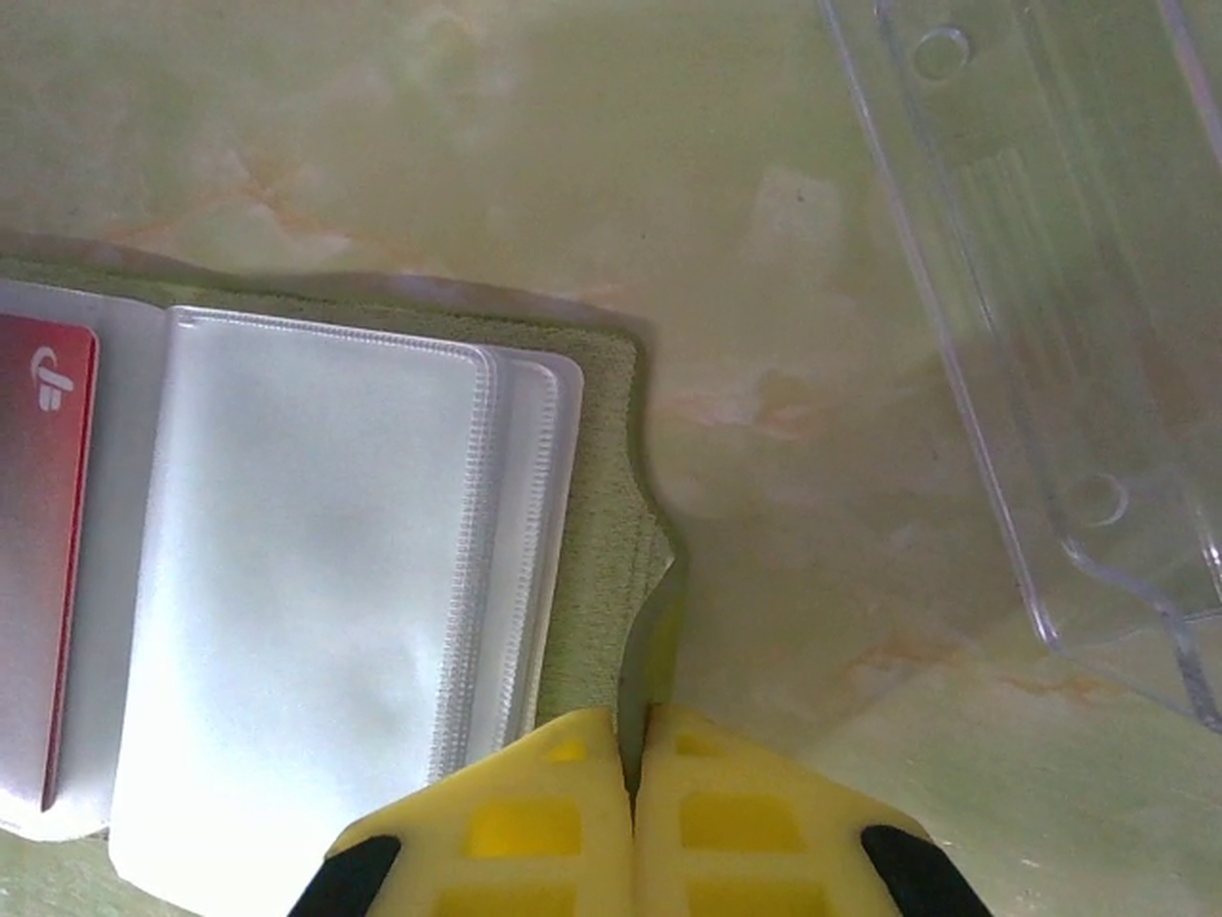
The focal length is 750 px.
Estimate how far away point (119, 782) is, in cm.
12.2
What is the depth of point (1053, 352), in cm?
9.7
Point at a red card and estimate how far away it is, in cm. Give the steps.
Location: (48, 362)
Endpoints: (48, 323), (48, 805)
Apparent size = 805 - 323 = 482 px
Actual size ≈ 8.1 cm
Distance = focal length × actual size / apparent size = 750 × 8.1 / 482 = 12.6 cm
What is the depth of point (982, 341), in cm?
10.0
